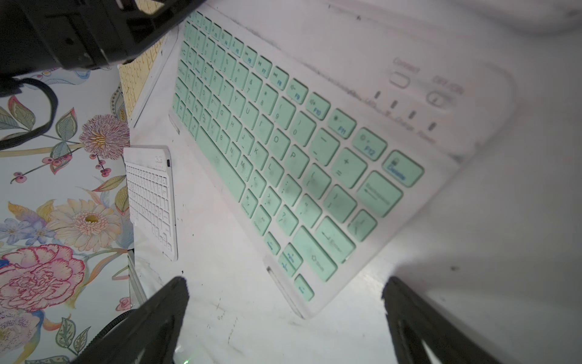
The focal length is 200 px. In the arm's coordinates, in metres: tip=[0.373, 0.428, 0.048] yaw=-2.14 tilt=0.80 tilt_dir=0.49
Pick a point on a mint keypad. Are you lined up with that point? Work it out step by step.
Mint keypad: at (277, 151)
Going straight down, the gripper lands at: (323, 262)
Gap right in the image ≈ -0.036 m
Gap up in the image ≈ 0.061 m
Image right, in the arm's axes = (cos(yaw), sin(yaw)) = (cos(-2.14), sin(-2.14)) = (-0.539, -0.842)
Image up, in the arm's axes = (-sin(yaw), cos(yaw)) = (0.842, -0.539)
Move = gap right × image right + gap up × image up = -0.036 × (-0.539, -0.842) + 0.061 × (0.842, -0.539) = (0.071, -0.003) m
New position = tip + move = (0.373, 0.428) + (0.071, -0.003) = (0.444, 0.425) m
Length of the move = √(0.071² + (-0.003)²) = 0.071 m
Lined up (within 0.02 m)? 0.071 ≥ 0.02, so no
